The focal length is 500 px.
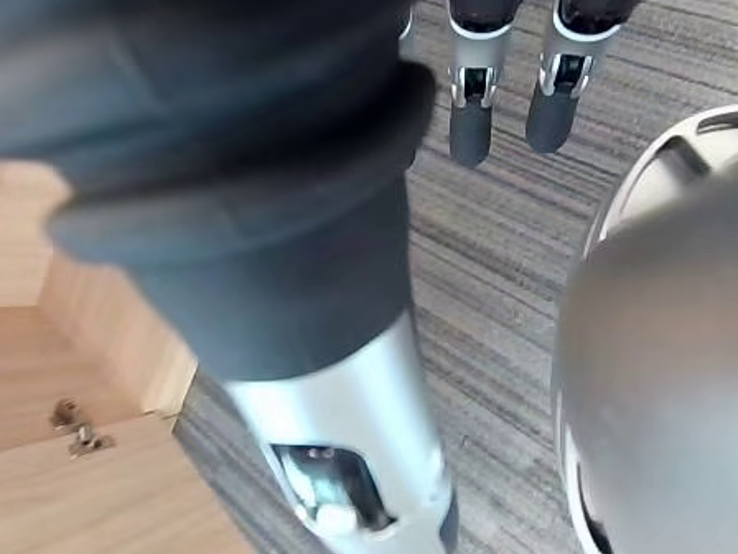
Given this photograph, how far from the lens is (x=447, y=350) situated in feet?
2.13

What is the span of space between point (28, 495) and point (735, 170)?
0.78 metres

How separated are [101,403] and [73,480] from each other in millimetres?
150

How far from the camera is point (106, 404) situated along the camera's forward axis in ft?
2.67

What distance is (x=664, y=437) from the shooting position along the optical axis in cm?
9.5

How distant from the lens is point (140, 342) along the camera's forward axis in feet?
2.81

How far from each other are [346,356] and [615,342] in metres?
0.07

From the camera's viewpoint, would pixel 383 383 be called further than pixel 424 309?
No

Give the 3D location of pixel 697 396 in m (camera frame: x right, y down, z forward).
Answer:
(0.060, 0.022, 0.088)

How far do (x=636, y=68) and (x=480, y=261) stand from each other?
0.28m

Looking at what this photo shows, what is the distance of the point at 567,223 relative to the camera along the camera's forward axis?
1.876 feet

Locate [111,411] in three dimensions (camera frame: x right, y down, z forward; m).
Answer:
(-0.395, 0.207, 0.809)

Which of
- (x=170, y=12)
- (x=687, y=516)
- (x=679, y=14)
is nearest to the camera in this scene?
(x=170, y=12)

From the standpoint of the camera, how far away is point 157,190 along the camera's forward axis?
50mm

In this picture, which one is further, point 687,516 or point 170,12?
point 687,516

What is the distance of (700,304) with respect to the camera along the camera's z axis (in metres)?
0.09

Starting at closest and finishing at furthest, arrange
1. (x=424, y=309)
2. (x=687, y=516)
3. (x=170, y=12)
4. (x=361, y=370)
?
(x=170, y=12), (x=361, y=370), (x=687, y=516), (x=424, y=309)

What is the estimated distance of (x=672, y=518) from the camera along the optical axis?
0.10m

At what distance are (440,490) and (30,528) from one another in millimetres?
704

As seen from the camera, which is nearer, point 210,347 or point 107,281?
point 210,347

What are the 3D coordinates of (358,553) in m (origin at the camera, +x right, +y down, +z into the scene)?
(-0.002, 0.048, 0.089)

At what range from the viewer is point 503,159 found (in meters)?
0.61

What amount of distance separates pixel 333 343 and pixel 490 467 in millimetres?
623
